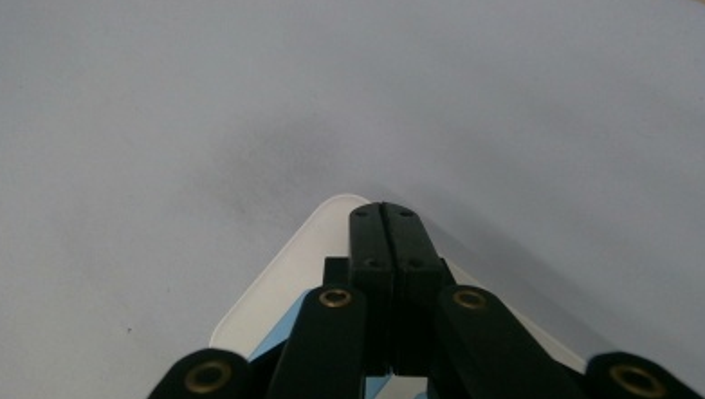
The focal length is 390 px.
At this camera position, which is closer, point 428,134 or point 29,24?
point 428,134

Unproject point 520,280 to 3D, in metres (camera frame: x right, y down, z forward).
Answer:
(0.057, 0.028, 0.134)

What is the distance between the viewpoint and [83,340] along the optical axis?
155mm

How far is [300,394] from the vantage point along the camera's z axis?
0.164 feet

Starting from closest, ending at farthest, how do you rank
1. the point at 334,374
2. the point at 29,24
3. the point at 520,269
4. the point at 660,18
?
1. the point at 334,374
2. the point at 520,269
3. the point at 660,18
4. the point at 29,24

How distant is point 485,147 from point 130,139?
16.1 cm

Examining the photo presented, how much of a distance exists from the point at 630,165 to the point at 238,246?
147 mm

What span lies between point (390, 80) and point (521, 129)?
57 mm

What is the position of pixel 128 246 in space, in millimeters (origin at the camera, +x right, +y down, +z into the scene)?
(-97, 20, 166)

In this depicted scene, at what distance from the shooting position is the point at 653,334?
123 mm

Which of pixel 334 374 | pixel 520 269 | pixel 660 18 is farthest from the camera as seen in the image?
pixel 660 18

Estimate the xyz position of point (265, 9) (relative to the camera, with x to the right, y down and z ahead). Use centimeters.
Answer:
(-4.3, -9.5, 19.5)

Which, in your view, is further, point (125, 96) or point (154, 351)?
point (125, 96)

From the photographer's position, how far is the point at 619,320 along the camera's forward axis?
4.94 inches

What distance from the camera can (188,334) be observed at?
5.81 inches

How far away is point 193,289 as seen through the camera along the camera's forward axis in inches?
6.03

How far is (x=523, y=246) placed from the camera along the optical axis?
13.8 centimetres

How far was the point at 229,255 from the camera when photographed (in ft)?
0.51

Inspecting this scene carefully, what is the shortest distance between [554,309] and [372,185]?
0.08 meters

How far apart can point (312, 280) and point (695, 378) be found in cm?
11.7

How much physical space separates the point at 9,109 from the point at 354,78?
19.2cm

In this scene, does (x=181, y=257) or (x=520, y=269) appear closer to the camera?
(x=520, y=269)

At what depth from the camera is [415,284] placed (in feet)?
0.25
